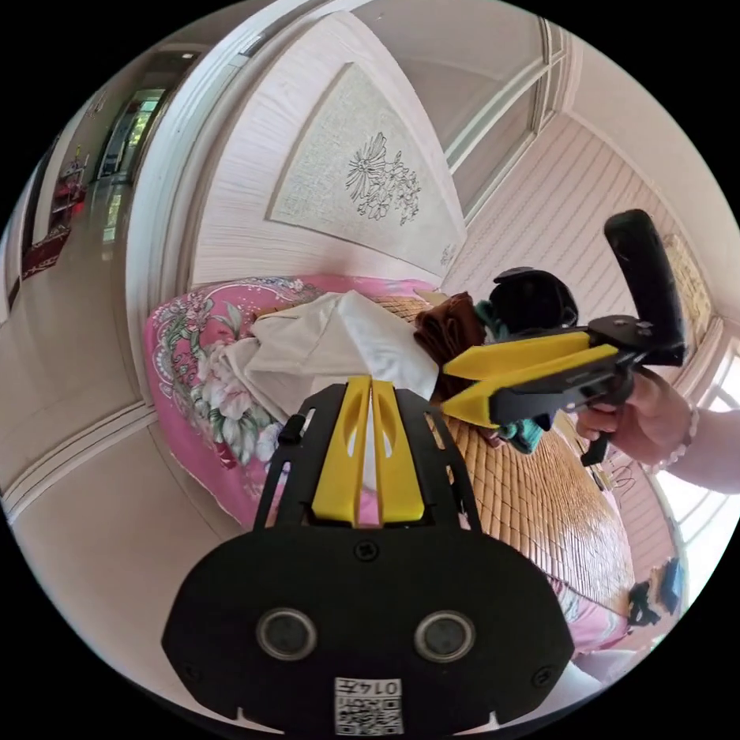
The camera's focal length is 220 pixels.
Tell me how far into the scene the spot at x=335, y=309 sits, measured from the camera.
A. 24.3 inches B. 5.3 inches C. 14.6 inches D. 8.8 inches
C
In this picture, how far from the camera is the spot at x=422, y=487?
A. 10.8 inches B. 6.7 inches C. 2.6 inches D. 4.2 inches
C
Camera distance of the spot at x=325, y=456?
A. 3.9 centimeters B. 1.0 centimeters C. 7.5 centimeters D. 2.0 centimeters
C
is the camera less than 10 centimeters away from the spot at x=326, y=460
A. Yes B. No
A
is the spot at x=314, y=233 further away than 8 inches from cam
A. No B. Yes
B
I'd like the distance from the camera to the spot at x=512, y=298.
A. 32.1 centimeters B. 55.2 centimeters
A
